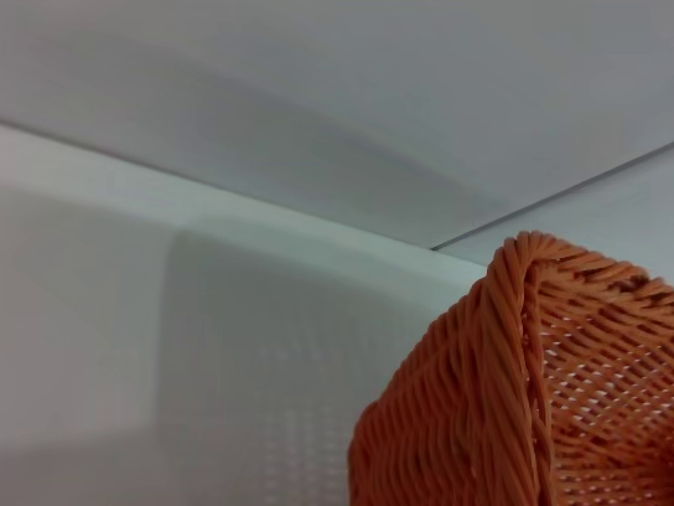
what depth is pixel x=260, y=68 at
approximately 26.5 cm
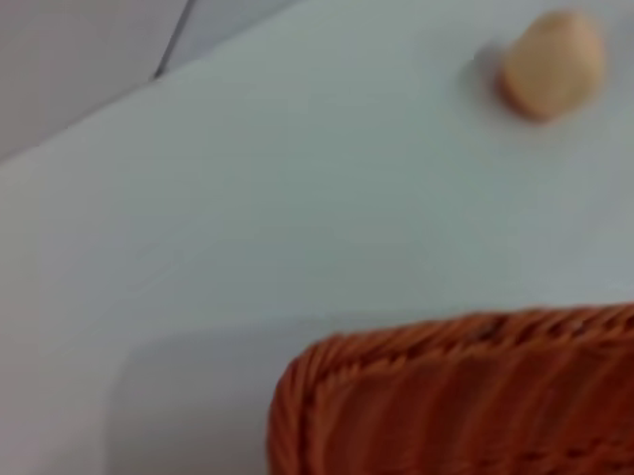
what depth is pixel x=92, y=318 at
approximately 30.5 cm
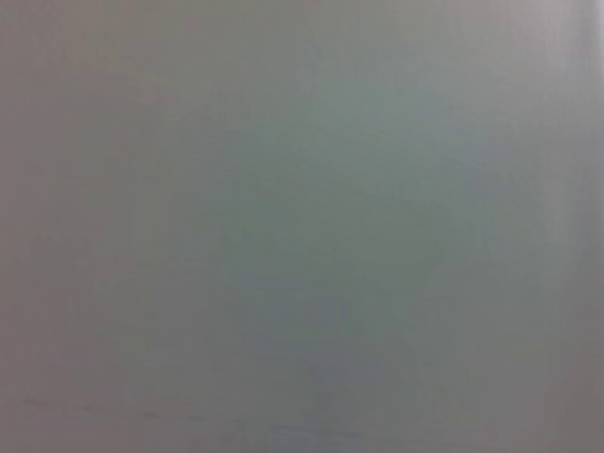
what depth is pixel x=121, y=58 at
approximately 18.4 cm
